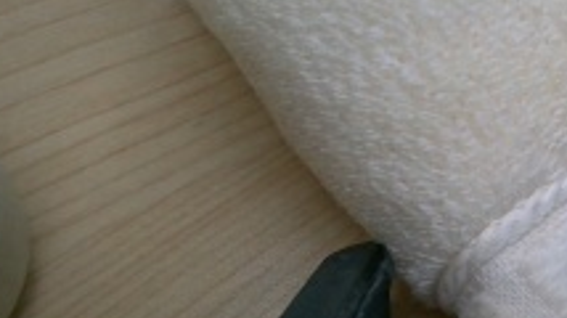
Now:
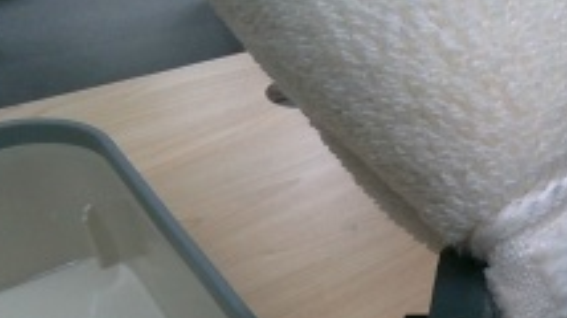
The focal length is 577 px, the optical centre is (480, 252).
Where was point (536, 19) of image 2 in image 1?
moved
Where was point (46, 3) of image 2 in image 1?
out of view
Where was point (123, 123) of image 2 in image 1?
out of view
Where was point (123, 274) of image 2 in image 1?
out of view
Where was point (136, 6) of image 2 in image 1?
out of view
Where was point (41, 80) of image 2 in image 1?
out of view
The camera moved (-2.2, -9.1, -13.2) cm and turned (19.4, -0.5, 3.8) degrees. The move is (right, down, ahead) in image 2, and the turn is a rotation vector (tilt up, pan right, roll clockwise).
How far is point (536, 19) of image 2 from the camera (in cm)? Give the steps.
Match in image 1: it moved, so can't triangulate
Estimated depth ~ 9.1 cm
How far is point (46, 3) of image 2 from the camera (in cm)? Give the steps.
Match in image 1: out of view, so can't triangulate
Estimated depth ~ 171.1 cm
